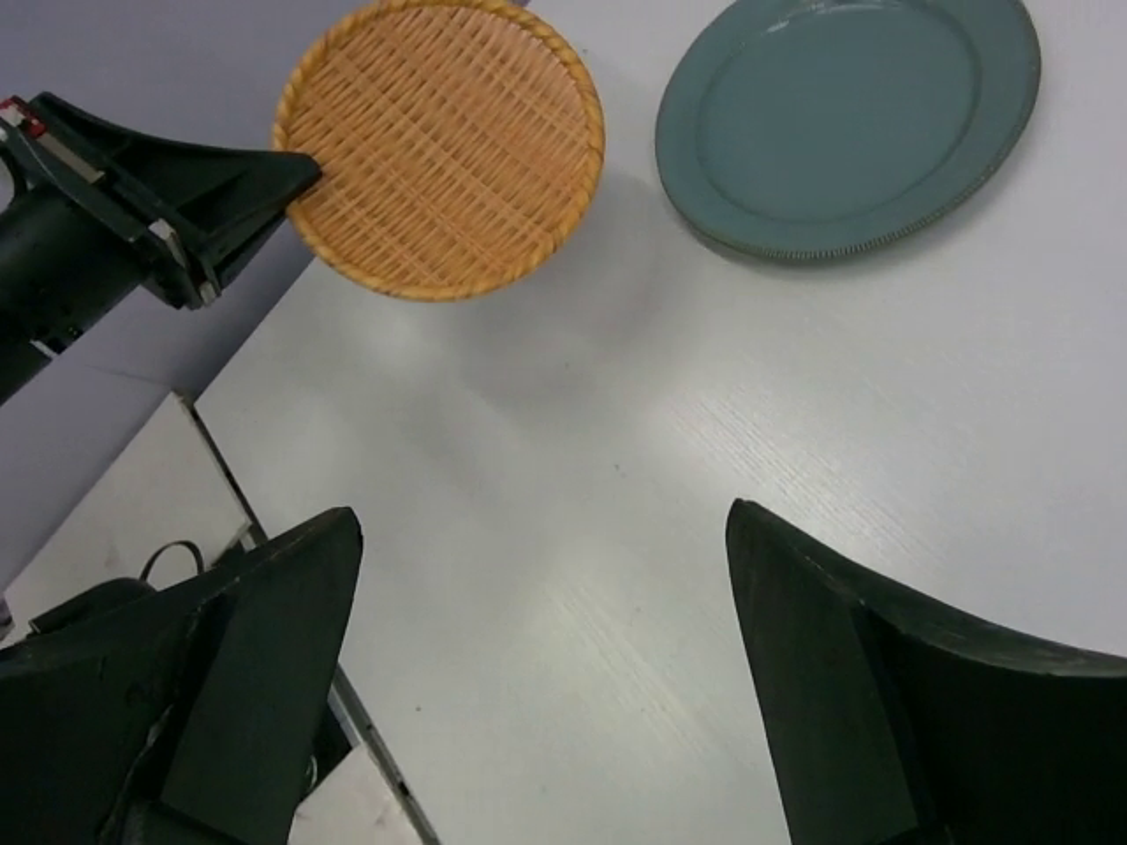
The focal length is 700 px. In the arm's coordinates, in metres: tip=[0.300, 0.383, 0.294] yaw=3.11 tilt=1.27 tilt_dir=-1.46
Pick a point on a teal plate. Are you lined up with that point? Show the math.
Teal plate: at (828, 127)
Going straight down, the gripper lands at: (765, 620)
Gap right in the picture ≈ 0.075 m
Gap up in the picture ≈ 0.288 m
Picture right, in the arm's axes = (cos(yaw), sin(yaw)) = (cos(3.11), sin(3.11)) = (-1.000, 0.032)
Picture up, in the arm's axes = (-sin(yaw), cos(yaw)) = (-0.032, -1.000)
Move = gap right × picture right + gap up × picture up = 0.075 × (-1.000, 0.032) + 0.288 × (-0.032, -1.000) = (-0.084, -0.286) m
New position = tip + move = (0.300, 0.383) + (-0.084, -0.286) = (0.216, 0.097) m
Length of the move = √((-0.084)² + (-0.286)²) = 0.298 m
Lined up (within 0.02 m)? 0.298 ≥ 0.02, so no
